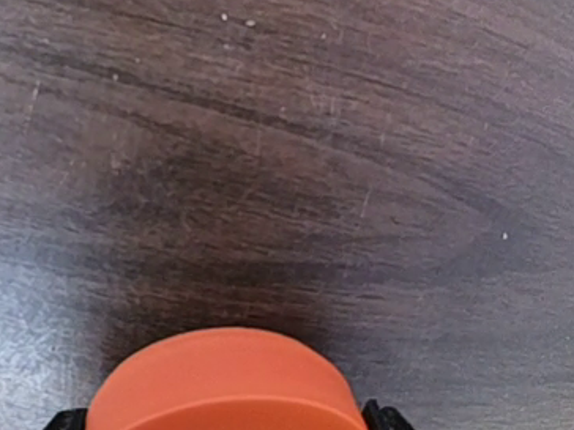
The camera depth at the spot at [242, 30] is 10.1 cm.
The spot at [489, 174] is at a depth of 11.7 cm.
Of the orange cap at [227, 424] and the counter at [259, 14], the one sitting further away is the counter.
Between the spot at [248, 342] and the spot at [437, 128], the one more in the foreground is the spot at [248, 342].
From the lens, the spot at [527, 57] is about 11.5 cm away.
The distance from the camera to the spot at [295, 90] comes out to 10.5 cm.
Relative to the camera, the spot at [297, 139] sits at a depth of 10.6 cm.
